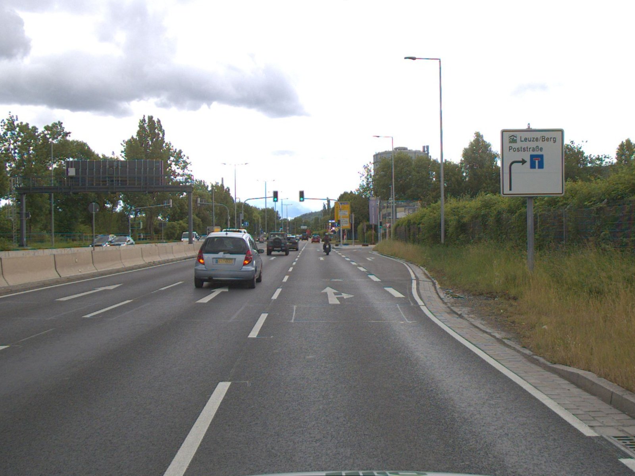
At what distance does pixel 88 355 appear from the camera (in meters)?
8.22

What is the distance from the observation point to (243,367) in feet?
24.3

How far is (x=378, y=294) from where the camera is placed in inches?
670

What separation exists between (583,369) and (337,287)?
41.2ft

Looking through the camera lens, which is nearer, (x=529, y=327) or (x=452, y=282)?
(x=529, y=327)

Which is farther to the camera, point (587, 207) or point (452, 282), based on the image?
point (452, 282)

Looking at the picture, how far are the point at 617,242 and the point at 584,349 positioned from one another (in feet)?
27.7

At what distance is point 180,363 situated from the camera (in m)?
7.79

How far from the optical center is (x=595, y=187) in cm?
1931

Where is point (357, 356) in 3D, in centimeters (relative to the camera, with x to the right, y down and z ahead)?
(51, 144, 814)

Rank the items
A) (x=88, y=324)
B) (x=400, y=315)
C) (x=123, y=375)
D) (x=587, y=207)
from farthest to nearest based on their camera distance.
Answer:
(x=587, y=207) → (x=400, y=315) → (x=88, y=324) → (x=123, y=375)

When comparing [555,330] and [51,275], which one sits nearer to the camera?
[555,330]

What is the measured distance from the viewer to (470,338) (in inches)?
383

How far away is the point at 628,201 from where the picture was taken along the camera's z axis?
17.8m

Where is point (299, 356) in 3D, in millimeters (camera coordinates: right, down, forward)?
(-227, 1455, 8305)

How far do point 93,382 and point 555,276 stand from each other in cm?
1164

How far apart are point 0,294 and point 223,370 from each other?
10.6 meters

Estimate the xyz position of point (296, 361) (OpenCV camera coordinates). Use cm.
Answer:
(-26, 145, 790)

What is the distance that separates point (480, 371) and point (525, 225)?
1804 cm

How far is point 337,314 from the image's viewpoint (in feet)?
41.9

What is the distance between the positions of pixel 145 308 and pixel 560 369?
874cm

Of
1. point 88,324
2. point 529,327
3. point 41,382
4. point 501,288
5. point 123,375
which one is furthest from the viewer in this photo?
point 501,288

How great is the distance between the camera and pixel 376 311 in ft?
43.2
